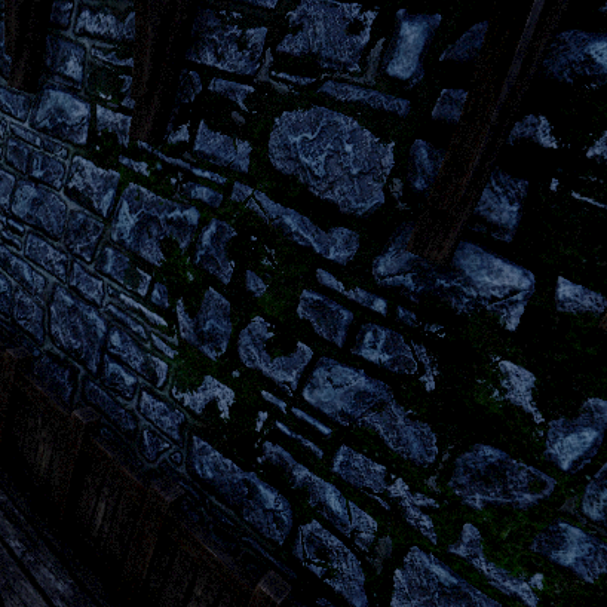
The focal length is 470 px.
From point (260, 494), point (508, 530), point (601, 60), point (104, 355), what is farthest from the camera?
point (104, 355)

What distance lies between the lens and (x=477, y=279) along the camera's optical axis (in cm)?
246

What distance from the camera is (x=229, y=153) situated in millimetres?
3116

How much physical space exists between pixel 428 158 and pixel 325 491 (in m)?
2.05

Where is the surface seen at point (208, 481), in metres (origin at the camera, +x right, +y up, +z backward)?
(-0.70, -1.30, -3.46)

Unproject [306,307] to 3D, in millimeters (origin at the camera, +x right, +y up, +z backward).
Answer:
(10, -23, -2940)

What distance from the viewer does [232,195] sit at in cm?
314

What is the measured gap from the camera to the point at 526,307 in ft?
7.77

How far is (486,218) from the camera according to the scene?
2412 mm

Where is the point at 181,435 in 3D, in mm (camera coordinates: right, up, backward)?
(-928, -994, -3557)

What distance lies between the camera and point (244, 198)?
3090 mm

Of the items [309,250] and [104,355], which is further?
[104,355]

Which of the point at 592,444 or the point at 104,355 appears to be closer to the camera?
the point at 592,444

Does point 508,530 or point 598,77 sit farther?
point 508,530

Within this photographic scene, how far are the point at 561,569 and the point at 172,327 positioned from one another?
106 inches

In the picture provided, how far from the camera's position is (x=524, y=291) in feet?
7.75

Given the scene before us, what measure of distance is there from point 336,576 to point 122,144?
11.2 feet

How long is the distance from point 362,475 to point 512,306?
129cm

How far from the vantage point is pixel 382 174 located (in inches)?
104

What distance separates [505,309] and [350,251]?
0.86 m

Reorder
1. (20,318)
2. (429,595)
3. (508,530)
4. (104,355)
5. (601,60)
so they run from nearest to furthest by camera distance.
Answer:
(601,60) < (508,530) < (429,595) < (104,355) < (20,318)

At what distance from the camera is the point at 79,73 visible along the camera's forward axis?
378 cm

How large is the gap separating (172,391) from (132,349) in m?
0.52
